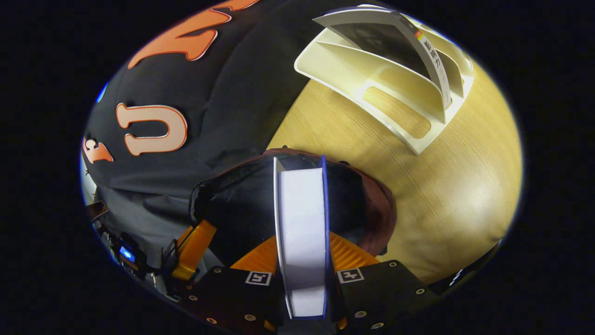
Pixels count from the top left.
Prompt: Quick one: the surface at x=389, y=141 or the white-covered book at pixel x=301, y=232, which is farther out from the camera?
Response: the surface at x=389, y=141

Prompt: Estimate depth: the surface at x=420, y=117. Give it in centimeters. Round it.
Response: 20 centimeters

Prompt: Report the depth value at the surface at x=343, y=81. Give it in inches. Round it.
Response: 10 inches

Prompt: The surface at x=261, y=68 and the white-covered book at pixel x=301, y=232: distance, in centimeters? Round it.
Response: 47 centimeters

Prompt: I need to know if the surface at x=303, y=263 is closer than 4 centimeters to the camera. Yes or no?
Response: no

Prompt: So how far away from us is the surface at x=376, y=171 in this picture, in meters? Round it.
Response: 0.29 meters

